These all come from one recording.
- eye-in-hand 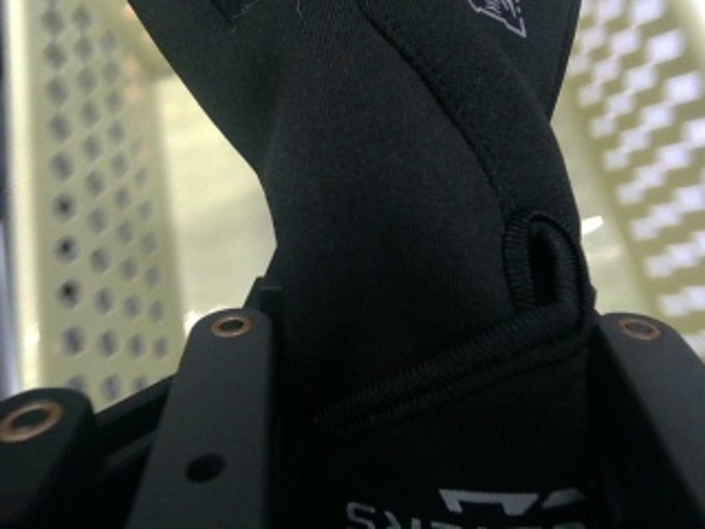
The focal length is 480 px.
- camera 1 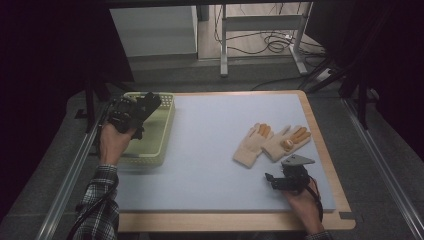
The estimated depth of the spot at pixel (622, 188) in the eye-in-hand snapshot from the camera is 0.181 metres.
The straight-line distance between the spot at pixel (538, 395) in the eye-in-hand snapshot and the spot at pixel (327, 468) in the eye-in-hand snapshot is 0.034 metres.
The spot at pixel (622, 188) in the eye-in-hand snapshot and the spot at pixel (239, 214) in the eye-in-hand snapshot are 0.160 metres apart.
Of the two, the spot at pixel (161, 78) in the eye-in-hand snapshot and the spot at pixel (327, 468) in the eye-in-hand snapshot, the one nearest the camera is the spot at pixel (327, 468) in the eye-in-hand snapshot.
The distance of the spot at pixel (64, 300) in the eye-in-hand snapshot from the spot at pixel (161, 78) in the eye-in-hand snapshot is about 0.134 metres.
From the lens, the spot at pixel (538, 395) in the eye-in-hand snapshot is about 0.068 metres away.
